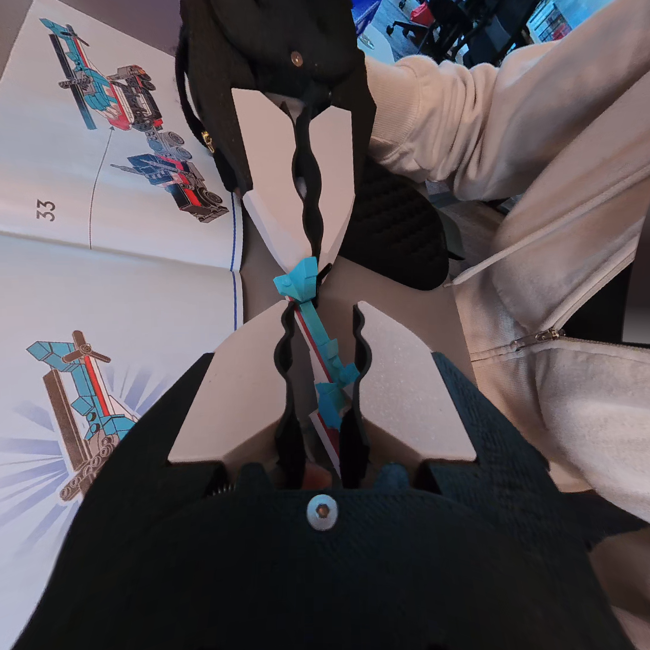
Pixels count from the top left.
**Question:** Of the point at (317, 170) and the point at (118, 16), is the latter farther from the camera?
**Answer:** Yes.

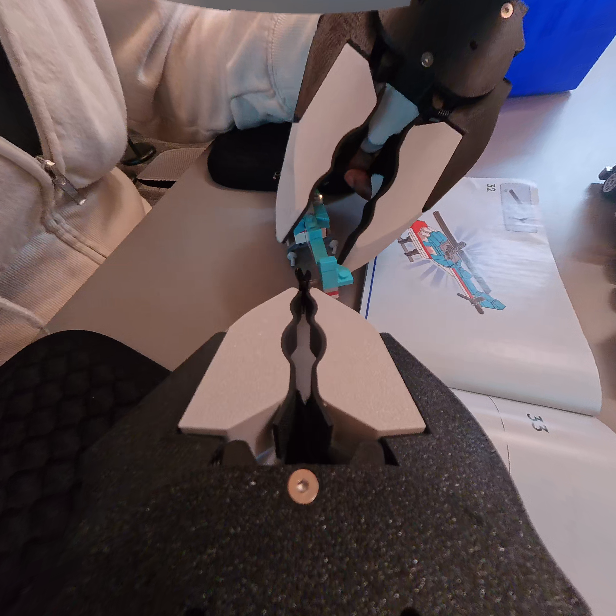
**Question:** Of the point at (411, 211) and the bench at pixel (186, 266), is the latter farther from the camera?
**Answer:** Yes.

